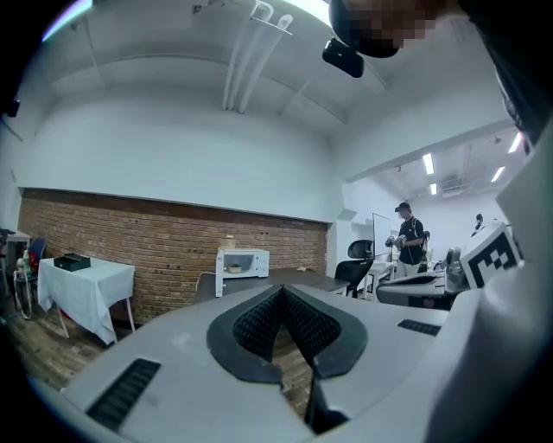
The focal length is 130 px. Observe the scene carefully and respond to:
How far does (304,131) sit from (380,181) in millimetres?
2977

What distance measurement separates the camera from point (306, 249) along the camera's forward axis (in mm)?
1771

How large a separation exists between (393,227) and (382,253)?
1.808 m

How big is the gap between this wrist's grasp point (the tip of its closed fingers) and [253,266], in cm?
110.8

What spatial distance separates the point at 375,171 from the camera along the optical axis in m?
1.583

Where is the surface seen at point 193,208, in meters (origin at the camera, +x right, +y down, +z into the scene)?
(-0.850, -0.124, 1.173)

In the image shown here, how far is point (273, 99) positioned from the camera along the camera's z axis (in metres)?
1.470

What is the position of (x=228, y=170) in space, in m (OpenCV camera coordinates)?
(-0.514, -0.533, 1.259)

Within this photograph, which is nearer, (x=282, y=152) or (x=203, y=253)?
(x=203, y=253)

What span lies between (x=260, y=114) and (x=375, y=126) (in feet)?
5.408

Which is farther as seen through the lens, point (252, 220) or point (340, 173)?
point (340, 173)

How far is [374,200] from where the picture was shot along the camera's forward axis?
2.763 meters

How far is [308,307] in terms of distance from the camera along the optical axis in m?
0.075

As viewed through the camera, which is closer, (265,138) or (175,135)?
(175,135)

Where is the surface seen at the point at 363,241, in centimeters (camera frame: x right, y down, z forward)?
(79.4, 19.1, 108.8)

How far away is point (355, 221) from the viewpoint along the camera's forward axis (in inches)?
85.59

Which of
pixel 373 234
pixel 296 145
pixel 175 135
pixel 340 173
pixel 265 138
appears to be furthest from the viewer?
pixel 373 234

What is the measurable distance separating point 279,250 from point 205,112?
1921mm

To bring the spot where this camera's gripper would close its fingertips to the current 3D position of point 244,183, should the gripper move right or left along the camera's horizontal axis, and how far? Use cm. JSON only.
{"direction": "left", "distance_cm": 35.8}

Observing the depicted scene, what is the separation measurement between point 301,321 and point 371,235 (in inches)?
124.35

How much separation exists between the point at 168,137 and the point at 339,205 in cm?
229.9

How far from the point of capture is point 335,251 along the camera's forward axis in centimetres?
182.4

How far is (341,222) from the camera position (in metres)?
1.926

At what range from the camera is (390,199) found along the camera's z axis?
355.8 cm

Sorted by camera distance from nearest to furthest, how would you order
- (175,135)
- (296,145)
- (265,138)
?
(175,135) < (265,138) < (296,145)

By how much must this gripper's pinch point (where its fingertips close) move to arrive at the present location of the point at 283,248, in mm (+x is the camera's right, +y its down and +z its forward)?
(64, 289, 1499)

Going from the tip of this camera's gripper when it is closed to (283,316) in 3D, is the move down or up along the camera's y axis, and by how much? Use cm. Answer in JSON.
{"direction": "down", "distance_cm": 2.8}
